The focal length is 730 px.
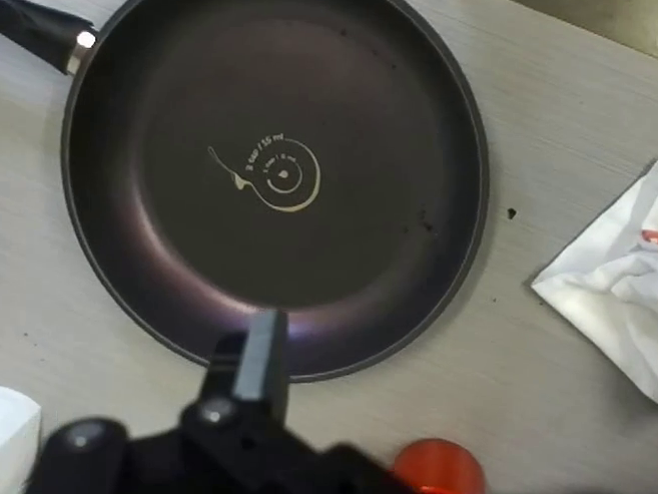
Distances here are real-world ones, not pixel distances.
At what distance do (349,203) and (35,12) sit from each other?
0.856ft

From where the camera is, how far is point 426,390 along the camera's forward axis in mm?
614

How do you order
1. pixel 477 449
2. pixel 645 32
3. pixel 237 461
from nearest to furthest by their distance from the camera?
pixel 237 461 → pixel 477 449 → pixel 645 32

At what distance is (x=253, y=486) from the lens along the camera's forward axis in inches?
3.86

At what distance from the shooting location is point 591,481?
60.9cm

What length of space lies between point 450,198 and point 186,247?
0.22 metres

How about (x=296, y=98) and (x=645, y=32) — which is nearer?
(x=296, y=98)

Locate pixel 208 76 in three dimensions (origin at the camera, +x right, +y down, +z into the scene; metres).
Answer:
(-0.092, -0.131, 0.568)

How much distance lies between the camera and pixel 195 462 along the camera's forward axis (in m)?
0.11

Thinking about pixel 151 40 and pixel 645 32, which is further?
pixel 645 32

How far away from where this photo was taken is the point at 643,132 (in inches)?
20.44

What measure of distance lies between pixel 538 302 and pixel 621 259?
8.2 cm

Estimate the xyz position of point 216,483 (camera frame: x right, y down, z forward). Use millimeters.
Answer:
(-17, 35, 109)

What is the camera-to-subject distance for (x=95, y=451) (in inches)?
3.99

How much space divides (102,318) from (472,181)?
34.9cm

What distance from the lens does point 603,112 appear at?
521mm

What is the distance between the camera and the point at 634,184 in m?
0.53
